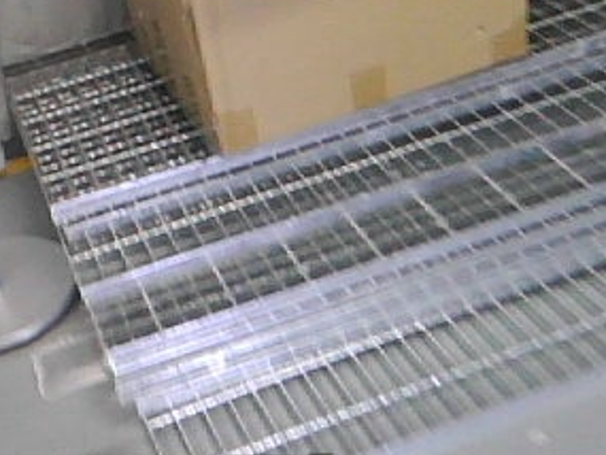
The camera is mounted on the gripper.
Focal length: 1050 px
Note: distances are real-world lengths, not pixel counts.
**Question:** How far from the spot at (343, 7) is the spot at (260, 81)?
**Answer:** 15 centimetres

**Question:** Give me the depth of the spot at (475, 281).
**Answer:** 144 centimetres

**Question:** please estimate depth for the spot at (260, 81)
**Answer:** 145 centimetres

**Question:** Tell me the distance from the viewpoint to the spot at (524, 307).
**Answer:** 146 centimetres

**Question:** Which one's further back, the spot at (343, 7) or the spot at (530, 13)?
**Answer:** the spot at (530, 13)

**Question:** How far apart are the spot at (524, 307) and the spot at (262, 181) in real space, point to point?
**Answer:** 40 centimetres

**Question:** how far the spot at (475, 281) from the spot at (530, 13)
**Answer:** 51 centimetres

